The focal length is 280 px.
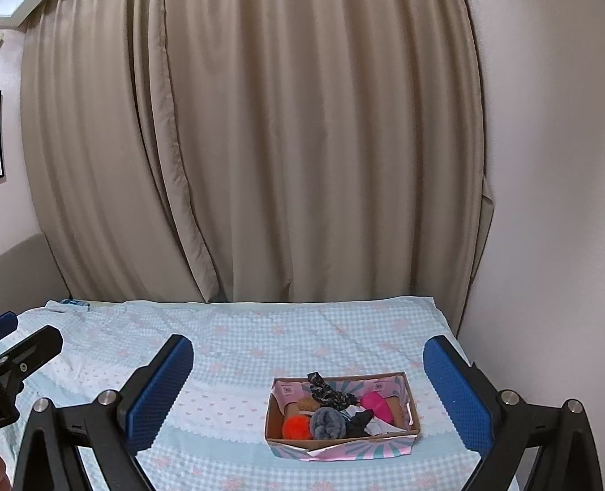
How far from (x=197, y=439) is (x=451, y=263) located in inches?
39.91

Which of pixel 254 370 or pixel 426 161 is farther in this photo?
pixel 426 161

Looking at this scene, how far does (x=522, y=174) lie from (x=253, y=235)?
2.887 ft

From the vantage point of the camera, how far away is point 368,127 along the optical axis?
29.42 inches

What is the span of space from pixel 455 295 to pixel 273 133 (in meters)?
0.915

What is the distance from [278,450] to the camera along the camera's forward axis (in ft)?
1.432

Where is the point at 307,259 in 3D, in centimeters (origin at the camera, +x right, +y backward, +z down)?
(2.0, -100.0, 5.0)

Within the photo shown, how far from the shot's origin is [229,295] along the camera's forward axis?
109.4cm

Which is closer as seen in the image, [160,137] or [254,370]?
[254,370]

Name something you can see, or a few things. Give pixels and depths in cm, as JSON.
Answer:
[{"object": "black patterned scrunchie", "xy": [328, 391], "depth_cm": 53.0}, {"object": "shallow cardboard box", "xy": [276, 415], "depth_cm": 51.2}, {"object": "grey rolled cloth", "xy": [327, 422], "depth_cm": 45.3}, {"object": "bed", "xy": [216, 468], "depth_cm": 42.3}, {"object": "orange pom-pom", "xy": [297, 428], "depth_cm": 47.5}]

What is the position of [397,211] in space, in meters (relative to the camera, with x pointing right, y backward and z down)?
(0.320, -0.880, -0.115)

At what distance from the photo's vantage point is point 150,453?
43.2cm

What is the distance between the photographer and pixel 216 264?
105.2cm

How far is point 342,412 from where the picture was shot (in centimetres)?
51.1

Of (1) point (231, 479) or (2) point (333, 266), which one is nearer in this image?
(1) point (231, 479)

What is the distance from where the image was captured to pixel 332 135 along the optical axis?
0.780m

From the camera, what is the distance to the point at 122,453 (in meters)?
0.042

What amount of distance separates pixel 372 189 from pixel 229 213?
49.6 centimetres
